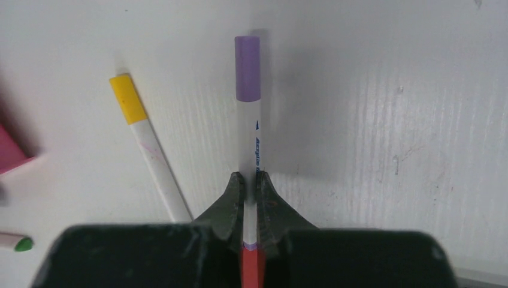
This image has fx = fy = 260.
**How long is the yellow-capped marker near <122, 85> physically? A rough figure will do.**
3 centimeters

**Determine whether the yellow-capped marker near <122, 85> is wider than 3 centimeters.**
no

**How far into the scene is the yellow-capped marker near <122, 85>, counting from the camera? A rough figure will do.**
16 centimeters

